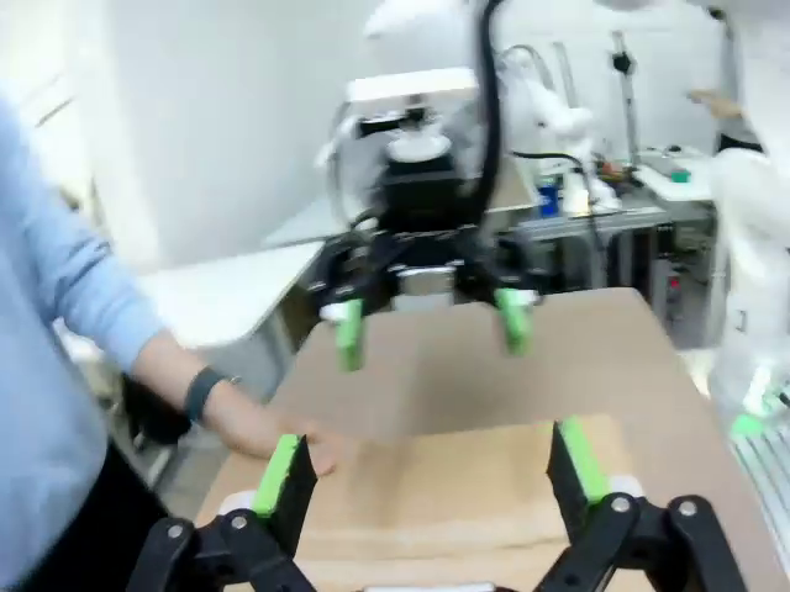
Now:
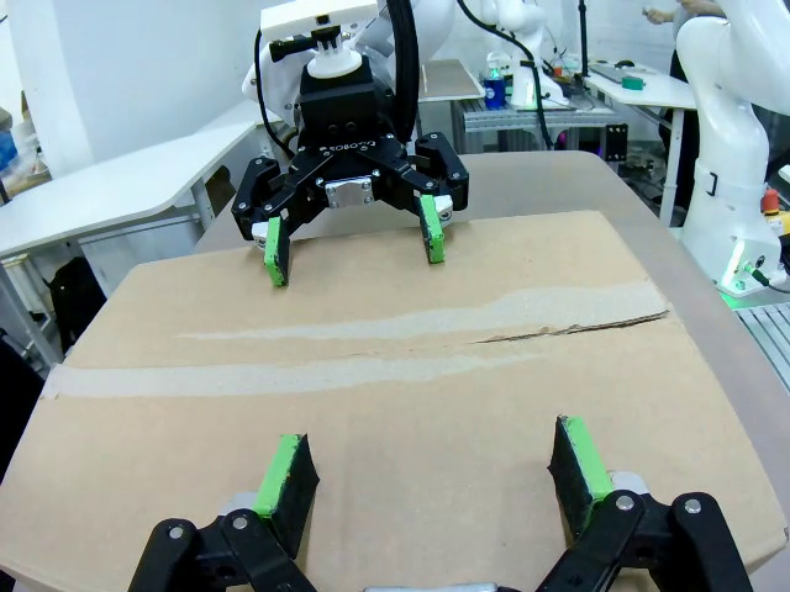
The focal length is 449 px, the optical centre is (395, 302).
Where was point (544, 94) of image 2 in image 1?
[595, 199]
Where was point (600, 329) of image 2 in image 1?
hidden
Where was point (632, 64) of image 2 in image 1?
[679, 149]
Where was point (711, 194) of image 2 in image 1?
[740, 329]
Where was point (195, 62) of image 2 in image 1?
[260, 162]
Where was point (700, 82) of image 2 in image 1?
[732, 224]
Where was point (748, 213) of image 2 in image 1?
[775, 343]
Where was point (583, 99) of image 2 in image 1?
[633, 197]
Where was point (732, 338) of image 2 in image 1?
[733, 492]
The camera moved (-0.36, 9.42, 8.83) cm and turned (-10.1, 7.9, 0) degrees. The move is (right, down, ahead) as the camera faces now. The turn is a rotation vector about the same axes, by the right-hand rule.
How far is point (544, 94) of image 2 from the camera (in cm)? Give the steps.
Match in image 1: (595, 199)
Lens distortion: too large to triangulate
Estimated depth ≈ 143.3 cm
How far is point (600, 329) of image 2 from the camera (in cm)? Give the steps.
Match in image 1: hidden, so can't triangulate
Estimated depth ≈ 18.8 cm
